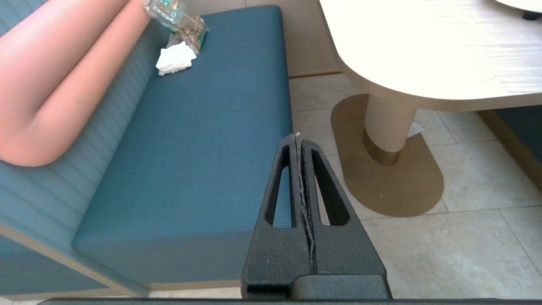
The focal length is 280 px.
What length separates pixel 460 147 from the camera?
1209 millimetres

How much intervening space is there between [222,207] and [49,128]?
1.309 feet

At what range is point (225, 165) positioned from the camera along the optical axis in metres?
0.700

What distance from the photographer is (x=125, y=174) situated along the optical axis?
2.395 feet

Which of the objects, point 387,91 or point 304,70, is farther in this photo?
point 304,70

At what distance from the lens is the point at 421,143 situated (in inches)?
48.92

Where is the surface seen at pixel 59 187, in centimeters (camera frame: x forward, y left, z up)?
(60.9, 47.7, -7.1)

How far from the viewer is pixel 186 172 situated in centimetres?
70.2

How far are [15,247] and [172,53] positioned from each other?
782mm

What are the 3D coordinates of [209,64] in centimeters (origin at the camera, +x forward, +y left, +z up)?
(103.8, 23.5, 34.8)

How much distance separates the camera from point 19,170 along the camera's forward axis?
53.4 cm

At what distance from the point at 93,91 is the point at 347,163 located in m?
0.977

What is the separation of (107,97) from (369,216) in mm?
986

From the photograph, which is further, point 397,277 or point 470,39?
point 397,277

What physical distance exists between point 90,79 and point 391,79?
2.339ft

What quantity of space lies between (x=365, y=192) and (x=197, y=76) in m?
0.796

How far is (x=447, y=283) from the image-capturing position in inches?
34.41

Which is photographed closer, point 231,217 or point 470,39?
point 470,39

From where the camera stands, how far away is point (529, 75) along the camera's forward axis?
356mm

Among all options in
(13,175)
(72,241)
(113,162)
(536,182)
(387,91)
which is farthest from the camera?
(536,182)

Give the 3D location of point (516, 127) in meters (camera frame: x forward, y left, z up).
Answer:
(1.112, -1.012, 0.118)

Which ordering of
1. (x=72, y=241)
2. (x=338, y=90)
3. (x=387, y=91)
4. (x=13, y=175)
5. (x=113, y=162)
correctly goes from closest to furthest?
(x=387, y=91), (x=13, y=175), (x=72, y=241), (x=113, y=162), (x=338, y=90)

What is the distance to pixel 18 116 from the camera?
51.2 cm
